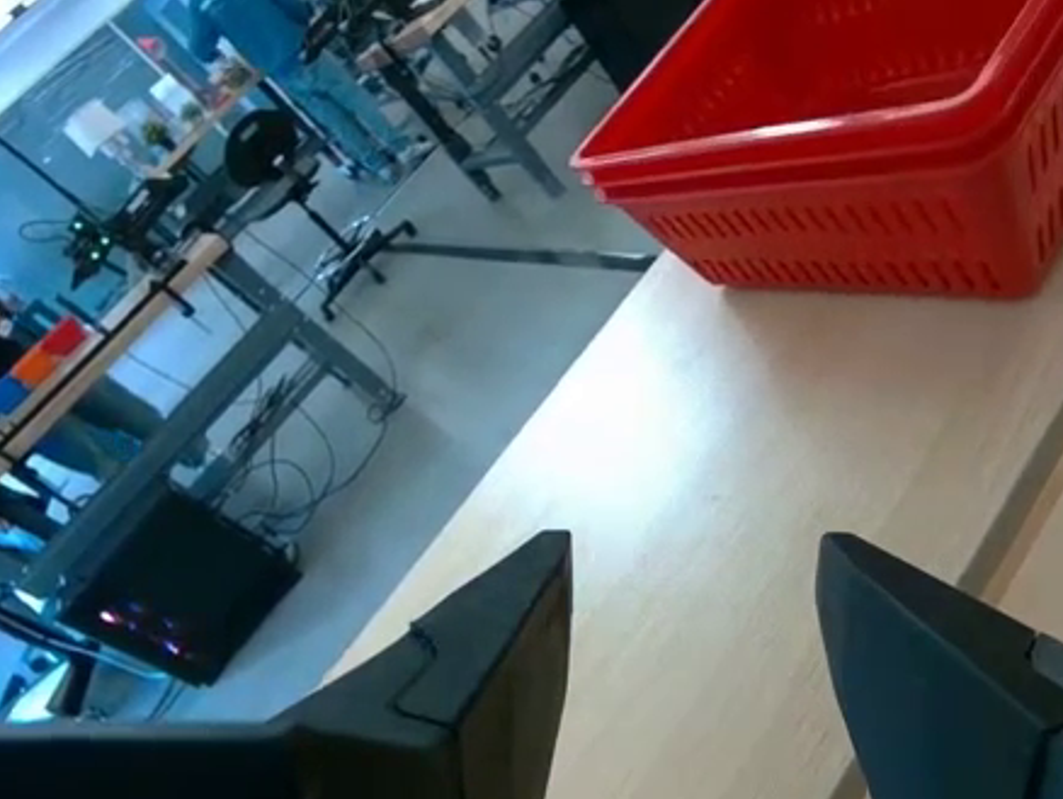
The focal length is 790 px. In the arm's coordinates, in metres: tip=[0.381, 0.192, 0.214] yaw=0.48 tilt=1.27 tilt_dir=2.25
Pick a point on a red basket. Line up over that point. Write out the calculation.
Red basket: pixel (857, 144)
Where the gripper would land: (922, 789)
Error right in the image ≈ 0.045 m, after correcting for the viewing angle (in raw pixels, the point is left of the landing spot)
Error up in the image ≈ 0.127 m
Image right, in the arm's axes = (cos(yaw), sin(yaw)) = (cos(0.48), sin(0.48)) = (0.887, 0.462)
Image up, in the arm's axes = (-sin(yaw), cos(yaw)) = (-0.462, 0.887)
Move = error right × image right + error up × image up = 0.045 × (0.887, 0.462) + 0.127 × (-0.462, 0.887) = (-0.019, 0.133) m
New position = tip + move = (0.381, 0.192) + (-0.019, 0.133) = (0.362, 0.325) m
Length of the move = √((-0.019)² + 0.133²) = 0.134 m
Already lined up (within 0.02 m)? 0.134 ≥ 0.02, so no
